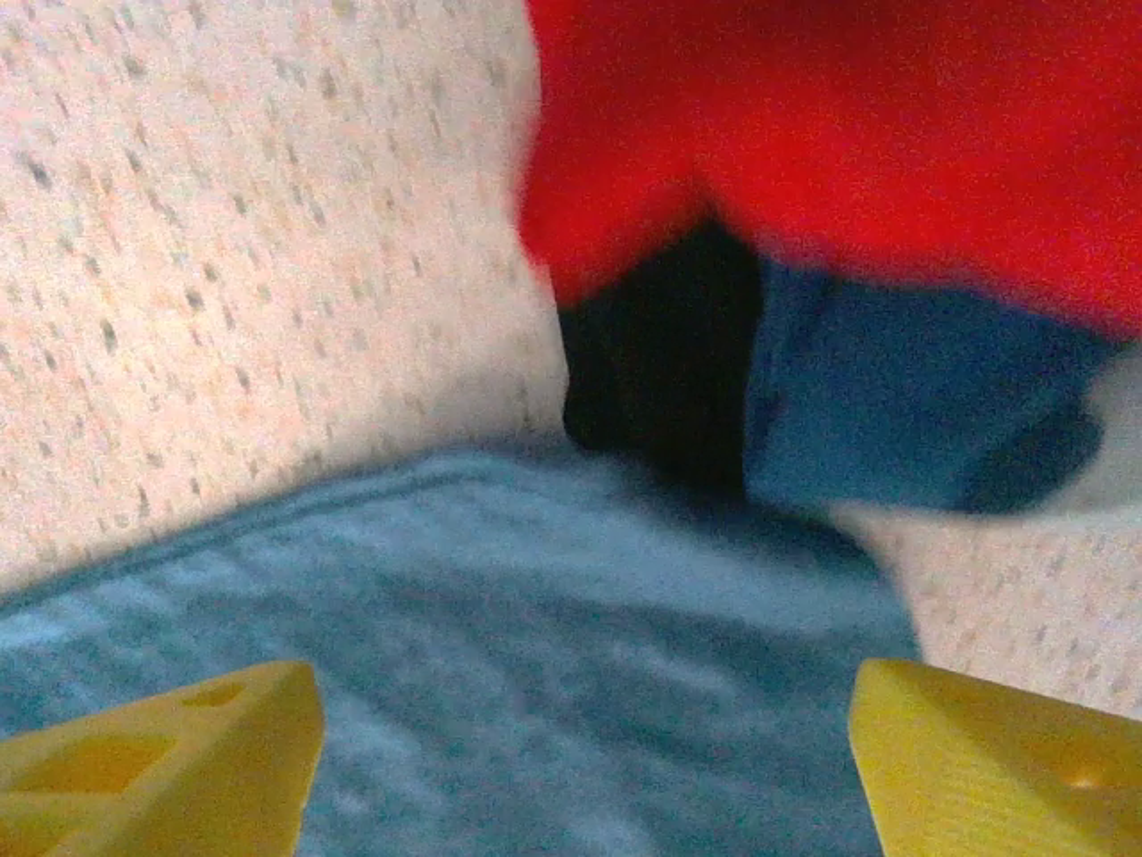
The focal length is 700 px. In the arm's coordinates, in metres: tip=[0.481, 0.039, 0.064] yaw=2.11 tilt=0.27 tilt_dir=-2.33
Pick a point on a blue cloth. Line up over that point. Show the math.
Blue cloth: pixel (573, 659)
Spot straight below the gripper: (600, 559)
Offset right in the image ≈ -0.006 m
Offset up in the image ≈ -0.023 m
Image right, in the arm's axes = (cos(yaw), sin(yaw)) = (cos(2.11), sin(2.11)) = (-0.513, 0.858)
Image up, in the arm's axes = (-sin(yaw), cos(yaw)) = (-0.858, -0.513)
Move = offset right · image right + offset up · image up = -0.006 · (-0.513, 0.858) + (-0.023) · (-0.858, -0.513) = (0.023, 0.007) m
Goal = tip + move = (0.481, 0.039) + (0.023, 0.007) = (0.504, 0.046) m
Length of the move = √(0.023² + 0.007²) = 0.024 m
Lined up before moving (within 0.02 m)? 0.024 ≥ 0.02, so no
